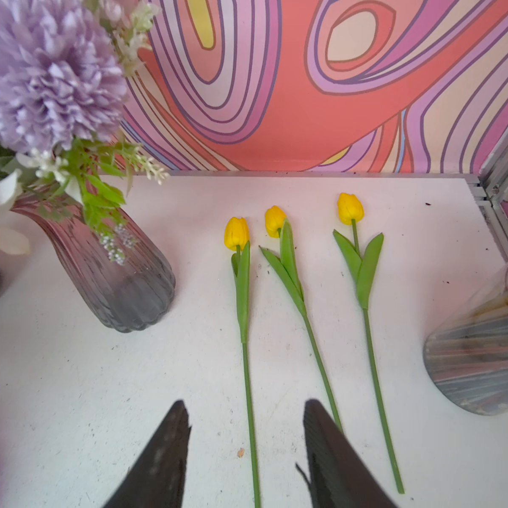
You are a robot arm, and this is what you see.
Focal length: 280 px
If the wrist rolled 180 degrees so the camera is upside down, would the yellow tulip seen at (237, 231) show up to the right or left of the grey vase seen at (127, 291)? left
Measuring how far the grey vase seen at (127, 291) is from the yellow tulip seen at (237, 231), with the tape's end hooked on the yellow tulip seen at (237, 231), which way does the tape run across the photo: right or left? left
